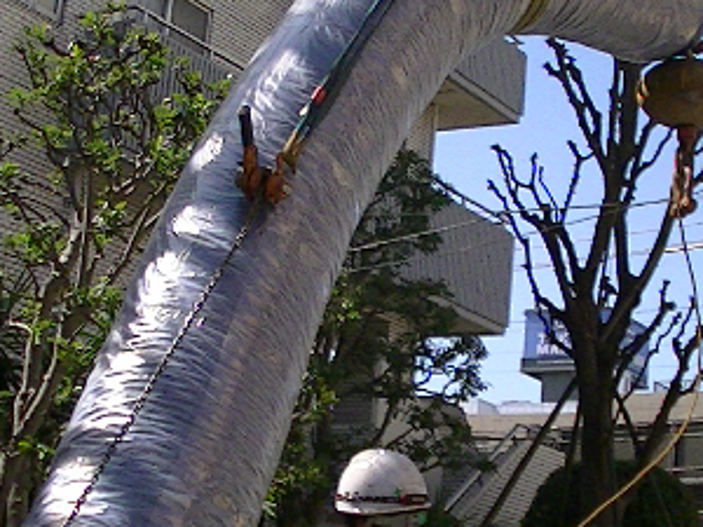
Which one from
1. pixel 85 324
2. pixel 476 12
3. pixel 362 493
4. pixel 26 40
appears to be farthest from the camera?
pixel 26 40

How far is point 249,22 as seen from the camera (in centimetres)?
2001

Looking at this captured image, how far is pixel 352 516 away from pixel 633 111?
11.3m

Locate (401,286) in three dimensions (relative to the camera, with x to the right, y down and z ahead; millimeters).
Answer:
(510, 237, 16835)

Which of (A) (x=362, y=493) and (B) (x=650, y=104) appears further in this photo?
(B) (x=650, y=104)

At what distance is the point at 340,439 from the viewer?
1646 centimetres

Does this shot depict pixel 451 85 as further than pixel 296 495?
Yes

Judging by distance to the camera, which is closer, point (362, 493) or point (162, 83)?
point (362, 493)

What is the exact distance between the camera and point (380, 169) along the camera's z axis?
7069mm

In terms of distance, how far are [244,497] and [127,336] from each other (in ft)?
2.33

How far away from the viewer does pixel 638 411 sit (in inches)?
1738

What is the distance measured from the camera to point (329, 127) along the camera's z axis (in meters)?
6.56

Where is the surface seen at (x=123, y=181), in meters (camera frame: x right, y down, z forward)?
(-1.90, -0.68, 13.94)

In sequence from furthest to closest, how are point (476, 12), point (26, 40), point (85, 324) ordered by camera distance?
point (26, 40)
point (85, 324)
point (476, 12)

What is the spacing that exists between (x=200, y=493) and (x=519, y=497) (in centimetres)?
1883

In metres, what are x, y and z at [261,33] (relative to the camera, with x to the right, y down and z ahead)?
(-1.08, -2.77, 20.16)

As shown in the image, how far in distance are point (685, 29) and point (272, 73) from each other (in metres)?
3.25

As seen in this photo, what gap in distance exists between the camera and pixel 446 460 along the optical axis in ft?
55.1

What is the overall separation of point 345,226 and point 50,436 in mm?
6172

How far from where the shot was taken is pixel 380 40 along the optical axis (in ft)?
23.0

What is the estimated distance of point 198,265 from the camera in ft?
19.5

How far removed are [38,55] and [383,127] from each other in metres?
8.00

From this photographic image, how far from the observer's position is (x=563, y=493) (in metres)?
18.3
